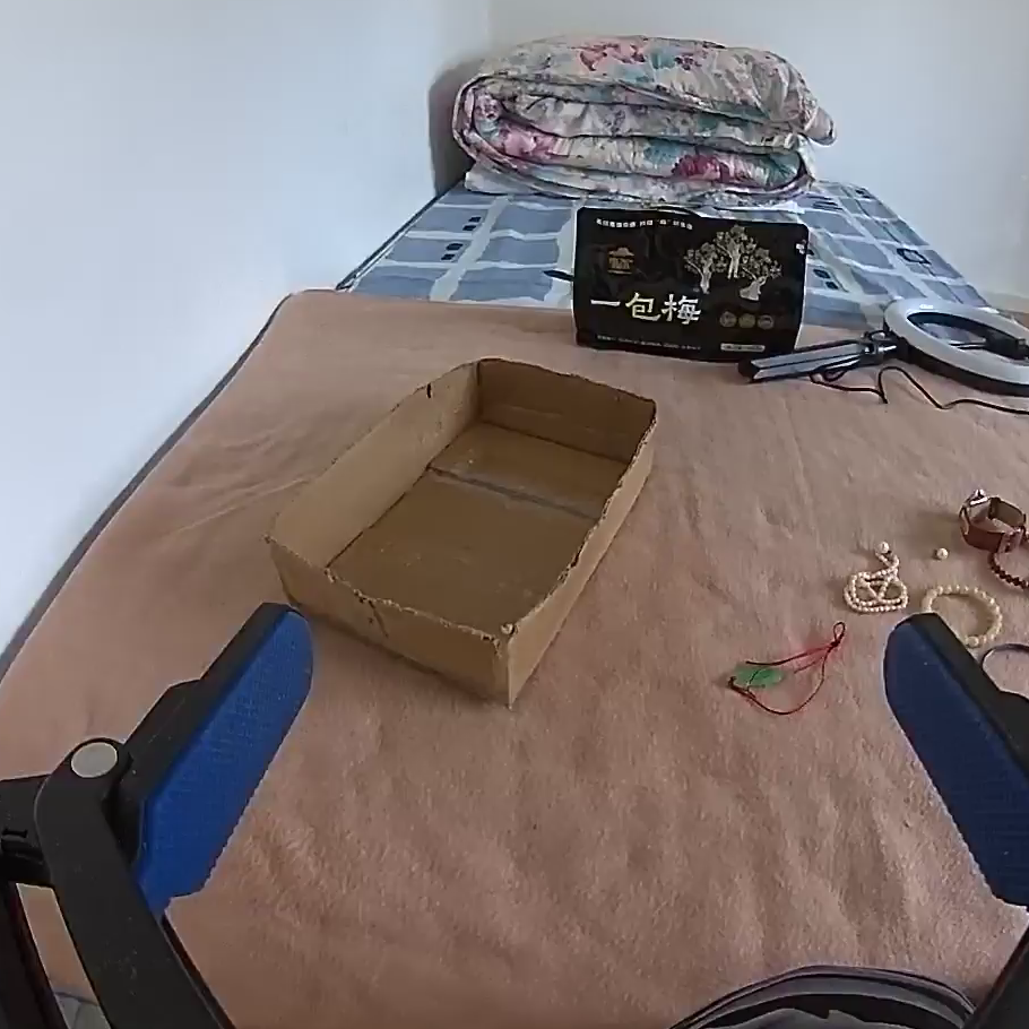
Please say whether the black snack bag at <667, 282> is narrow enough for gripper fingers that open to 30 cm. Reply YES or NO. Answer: YES
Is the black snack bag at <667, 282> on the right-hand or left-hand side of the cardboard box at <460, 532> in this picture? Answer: right
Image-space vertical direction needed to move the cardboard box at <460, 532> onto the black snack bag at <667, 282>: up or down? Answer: up
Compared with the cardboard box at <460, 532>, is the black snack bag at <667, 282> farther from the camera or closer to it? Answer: farther
